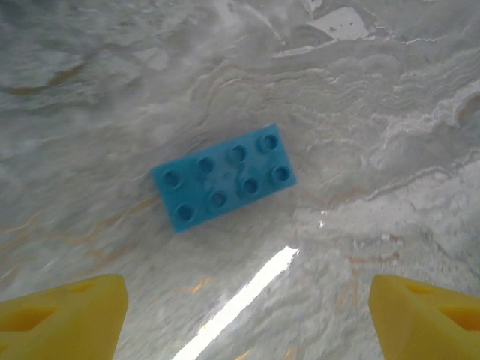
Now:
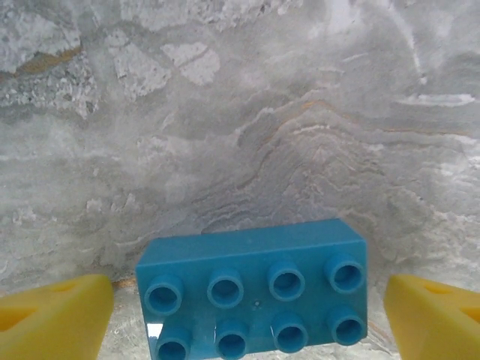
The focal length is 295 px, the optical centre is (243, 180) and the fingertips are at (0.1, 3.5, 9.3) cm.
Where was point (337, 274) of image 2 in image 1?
[265, 141]
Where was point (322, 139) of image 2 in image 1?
[238, 86]
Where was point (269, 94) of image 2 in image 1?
[201, 67]
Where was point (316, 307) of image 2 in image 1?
[260, 168]
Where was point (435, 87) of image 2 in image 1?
[291, 45]
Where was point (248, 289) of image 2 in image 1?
[219, 166]
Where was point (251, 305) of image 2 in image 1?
[224, 177]
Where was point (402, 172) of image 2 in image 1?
[290, 95]
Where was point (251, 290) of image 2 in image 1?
[221, 166]
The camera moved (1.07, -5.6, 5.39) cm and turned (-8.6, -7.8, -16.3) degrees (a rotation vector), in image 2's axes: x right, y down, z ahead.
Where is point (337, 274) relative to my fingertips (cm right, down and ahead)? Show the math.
Same point in image 1: (265, 141)
Lens distortion: small
Corrected for the turn = (265, 141) rotated by (8.6, 7.8, 16.3) degrees = (324, 108)
Parallax in y = 108 - 274 = -166 px
Pixels from centre = 108 - 180 = -72 px
Depth = (focal length × move down - pixels from centre × move ahead) / parallax = (295 × (-5.6) - (-72) × 5.39) / (-166) = (-1652 - (-388.08)) / (-166) = -1263.92 / (-166) = 7.6 cm
Right of the camera = (x - centre x) × depth / focal length = (337 - 243) × 7.6 / 295 = 2.4 cm
Down from the camera = (y - centre y) × depth / focal length = (274 - 180) × 7.6 / 295 = 2.4 cm
From the fingertips = (right, down, depth) - fingertips = (2.4, 2.4, 7.6) - (0.1, 3.5, 9.3) = (2.3, -1.1, -1.7) cm
Would closing now pinch that exact spot? maybe
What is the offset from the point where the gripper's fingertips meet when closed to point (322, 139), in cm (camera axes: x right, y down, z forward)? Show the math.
Same point in image 1: (238, 86)
Lens distortion: small
Corrected for the turn = (238, 86) rotated by (8.6, 7.8, 16.3) degrees = (314, 42)
Parallax in y = 42 - 139 = -97 px
Pixels from centre = 42 - 180 = -138 px
Depth = (focal length × move down - pixels from centre × move ahead) / parallax = (295 × (-5.6) - (-138) × 5.39) / (-97) = (-1652 - (-743.82)) / (-97) = -908.18 / (-97) = 9.4 cm
Right of the camera = (x - centre x) × depth / focal length = (322 - 243) × 9.4 / 295 = 2.5 cm
Down from the camera = (y - centre y) × depth / focal length = (139 - 180) × 9.4 / 295 = -1.3 cm
From the fingertips = (right, down, depth) - fingertips = (2.5, -1.3, 9.4) - (0.1, 3.5, 9.3) = (2.4, -4.8, 0.1) cm
Would closing now pinch that exact spot? no
